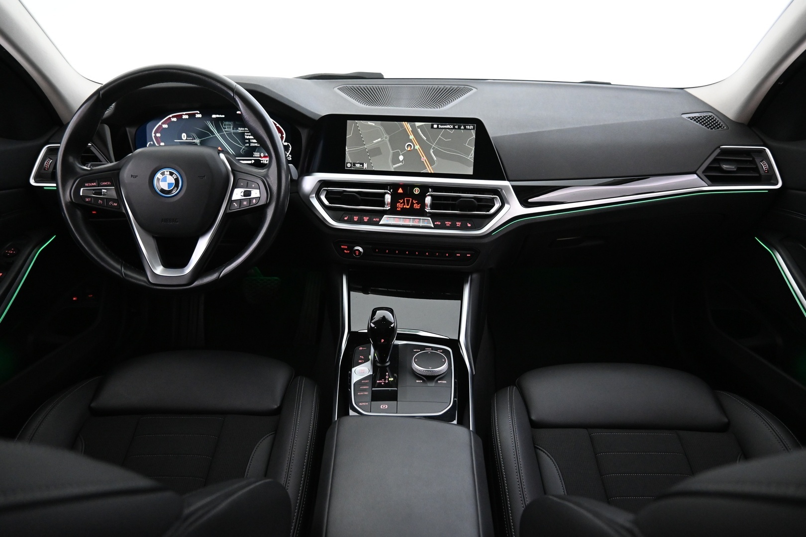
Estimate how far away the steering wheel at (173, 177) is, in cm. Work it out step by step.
Edge pixels: (56, 177), (291, 177)
Real span ≈ 39.3 cm
Apparent span = 291 − 56 = 235 px
Focal length ≈ 540 px
Depth = focal length × real span ÷ apparent span = 540 × 39.3 ÷ 235 = 90.3 cm
